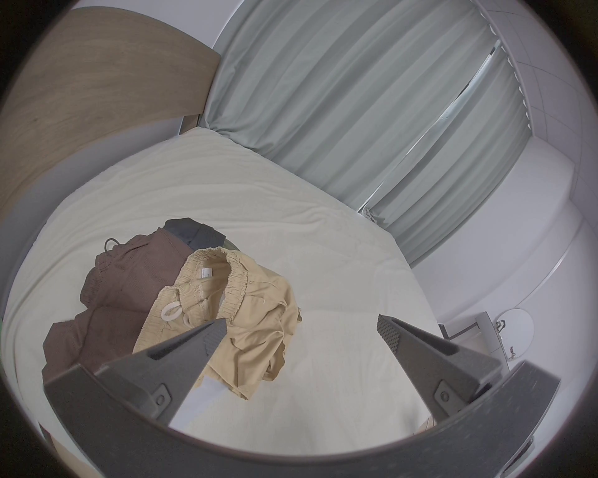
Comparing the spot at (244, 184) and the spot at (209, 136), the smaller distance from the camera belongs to the spot at (244, 184).
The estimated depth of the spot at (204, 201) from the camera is 45.6 cm.
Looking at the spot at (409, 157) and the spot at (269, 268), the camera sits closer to the spot at (269, 268).
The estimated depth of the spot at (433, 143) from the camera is 92.5 cm.
